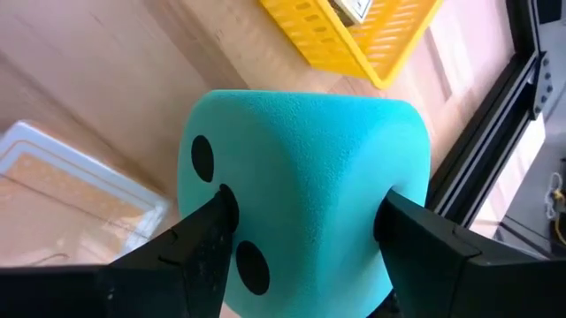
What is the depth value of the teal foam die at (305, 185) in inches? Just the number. 2.8
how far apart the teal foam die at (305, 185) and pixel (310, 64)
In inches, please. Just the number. 5.5
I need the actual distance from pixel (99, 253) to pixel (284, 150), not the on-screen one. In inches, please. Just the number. 4.1
